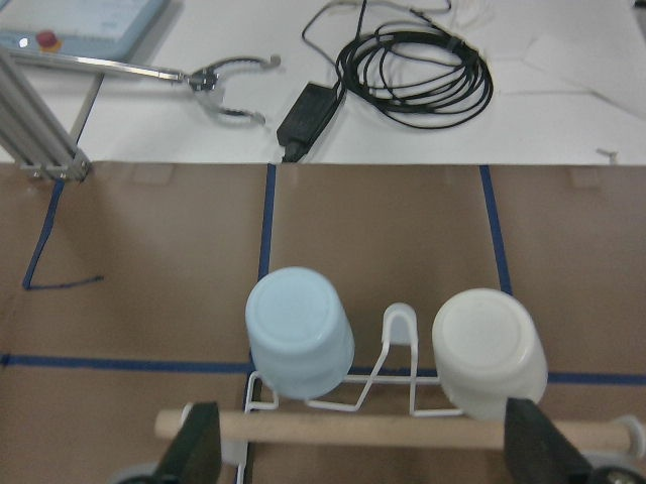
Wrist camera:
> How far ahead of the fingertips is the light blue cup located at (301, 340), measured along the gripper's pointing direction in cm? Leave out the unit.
13.0
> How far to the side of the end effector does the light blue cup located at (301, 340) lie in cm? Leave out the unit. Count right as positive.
-2.7
